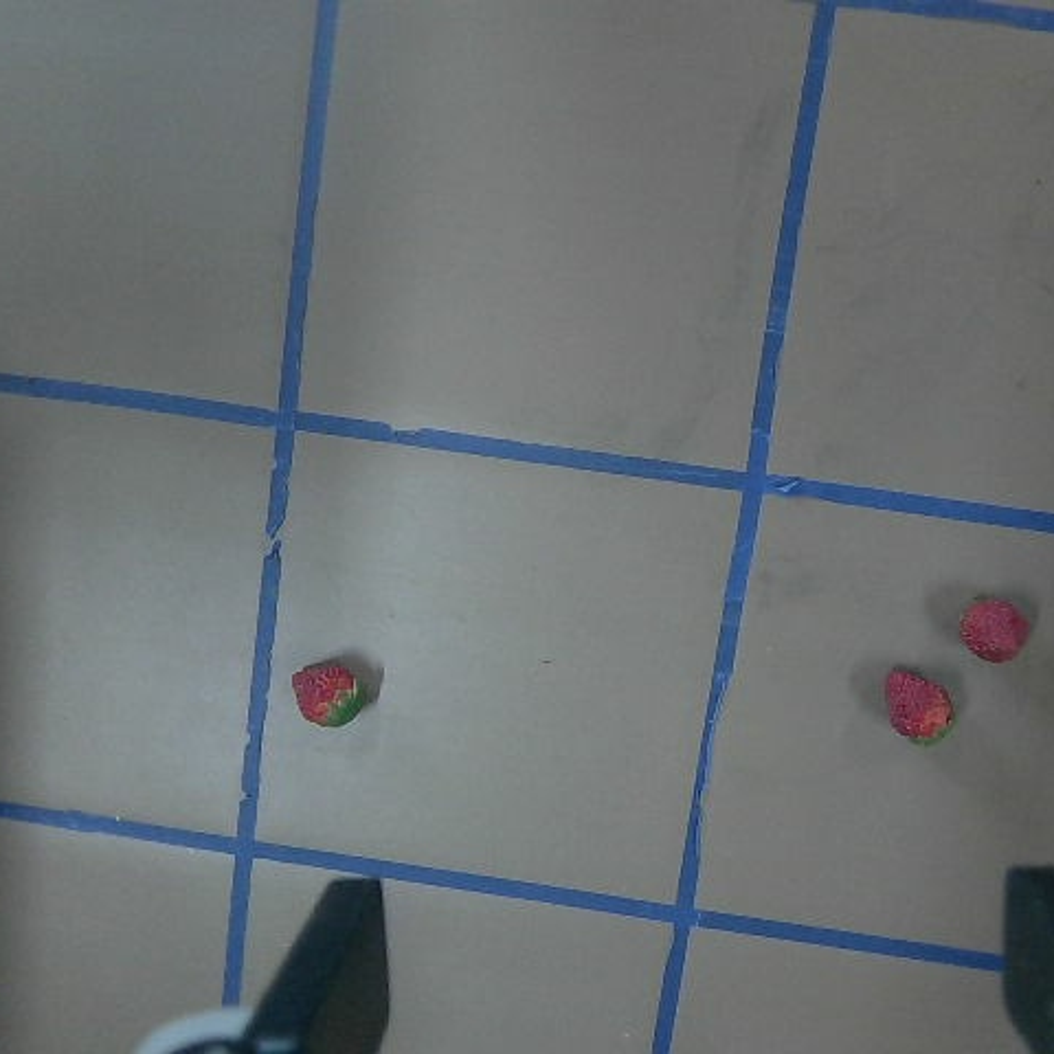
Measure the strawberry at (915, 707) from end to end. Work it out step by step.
True span ≈ 3.5 cm
Edge pixels: (885, 692), (952, 726)
Apparent span = sqrt((952 - 885)^2 + (726 - 692)^2) = 75 px
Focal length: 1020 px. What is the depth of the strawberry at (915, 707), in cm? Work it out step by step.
Depth = focal length * true span / apparent span = 1020 * 3.5 / 75 = 47.6 cm
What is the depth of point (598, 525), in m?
0.52
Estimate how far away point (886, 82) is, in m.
0.49
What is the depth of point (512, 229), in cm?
50.8
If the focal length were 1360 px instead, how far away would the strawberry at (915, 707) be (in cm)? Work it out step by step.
Depth = focal length * true span / apparent span = 1360 * 3.5 / 75 = 63.5 cm
